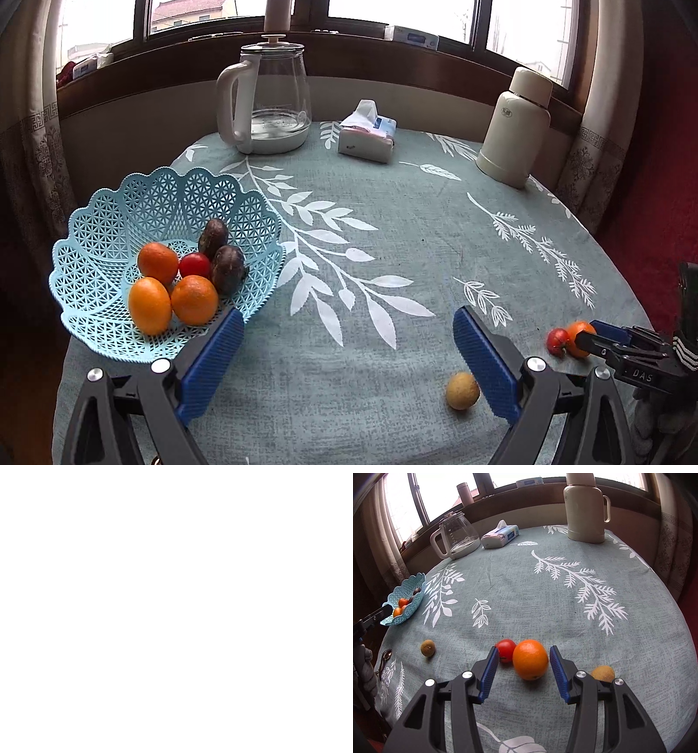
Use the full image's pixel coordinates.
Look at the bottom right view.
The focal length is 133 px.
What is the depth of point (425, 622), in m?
0.239
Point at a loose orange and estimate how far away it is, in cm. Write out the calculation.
Pixel: (530, 659)
Edges: (513, 665), (547, 654)
Apparent size = √((547 − 513)² + (665 − 654)²) = 36 px
Physical size ≈ 3.3 cm
Distance = focal length × physical size / apparent size = 133 × 3.3 / 36 = 12.2 cm
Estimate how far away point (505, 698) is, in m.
0.115
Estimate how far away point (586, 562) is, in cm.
24.2
